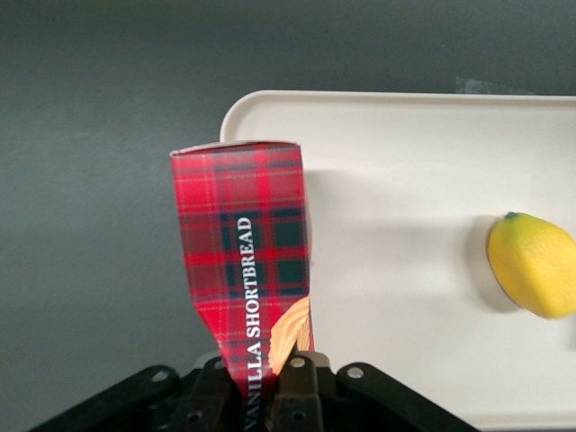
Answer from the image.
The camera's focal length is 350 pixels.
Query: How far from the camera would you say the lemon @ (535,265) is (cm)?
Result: 23.2 cm
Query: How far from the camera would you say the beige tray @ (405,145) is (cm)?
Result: 27.1 cm
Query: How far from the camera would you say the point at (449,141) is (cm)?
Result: 27.2 cm
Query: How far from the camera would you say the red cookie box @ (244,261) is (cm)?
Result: 10.4 cm
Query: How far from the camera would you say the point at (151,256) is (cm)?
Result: 26.8 cm
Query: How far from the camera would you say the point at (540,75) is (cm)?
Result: 27.3 cm
